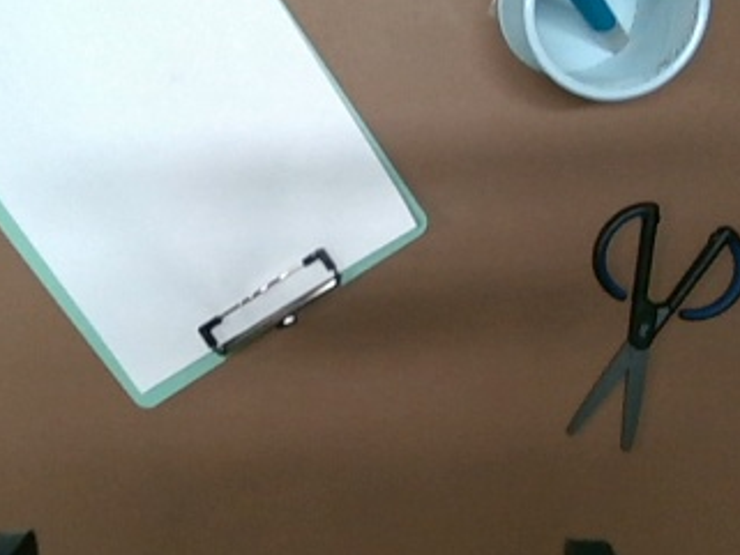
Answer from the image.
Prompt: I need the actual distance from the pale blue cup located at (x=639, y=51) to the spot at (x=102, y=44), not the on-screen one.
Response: about 30.8 cm

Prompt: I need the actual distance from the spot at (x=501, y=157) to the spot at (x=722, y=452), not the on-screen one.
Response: about 24.7 cm

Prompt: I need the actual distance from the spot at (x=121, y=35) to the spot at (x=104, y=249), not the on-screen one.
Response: about 13.1 cm

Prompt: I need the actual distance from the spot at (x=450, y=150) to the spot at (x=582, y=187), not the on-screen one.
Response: about 8.4 cm

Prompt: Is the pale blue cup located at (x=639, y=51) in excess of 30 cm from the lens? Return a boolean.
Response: true

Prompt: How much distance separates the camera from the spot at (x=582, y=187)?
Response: about 54.3 cm

